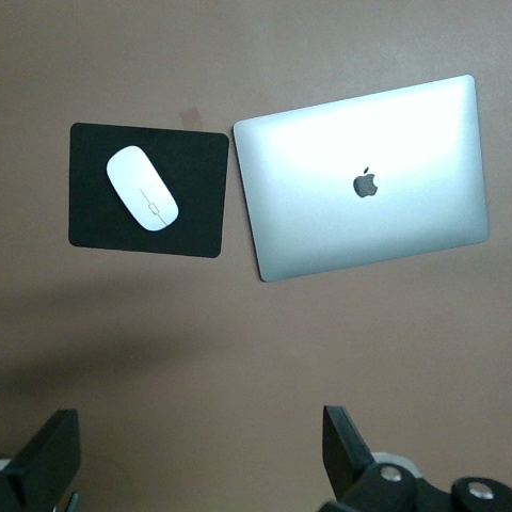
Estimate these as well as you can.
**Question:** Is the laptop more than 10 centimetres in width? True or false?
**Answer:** true

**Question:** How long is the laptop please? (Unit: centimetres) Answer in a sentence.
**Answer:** I make the laptop about 30.2 centimetres.

